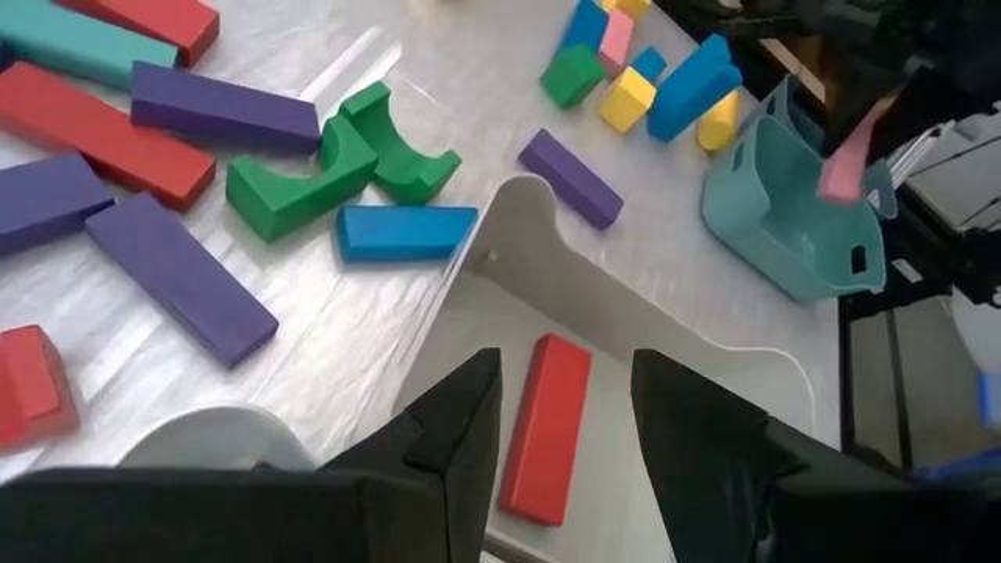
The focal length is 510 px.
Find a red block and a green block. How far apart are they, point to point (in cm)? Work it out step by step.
Red block: at (543, 440), depth ≈ 24.3 cm
Green block: at (574, 72), depth ≈ 36.0 cm
Offset in the image plane ≈ 22.9 cm
Depth offset = 36.0 - 24.3 = 11.7 cm
Total distance = √(offset in the image plane² + depth offset²) = √(22.9² + 11.7²) = 25.7 cm
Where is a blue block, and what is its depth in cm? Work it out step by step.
Pixel: (383, 233)
Edges: (405, 207), (405, 260)
Span in pixels = 260 - 207 = 53 px
Real span ≈ 2.7 cm
Distance = focal length · real span / span in pixels = 510 · 2.7 / 53 = 26.0 cm
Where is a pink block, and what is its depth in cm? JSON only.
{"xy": [613, 49], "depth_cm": 42.0}
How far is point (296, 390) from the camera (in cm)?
21.5
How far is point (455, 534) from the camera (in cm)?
6.7
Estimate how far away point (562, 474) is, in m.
0.240
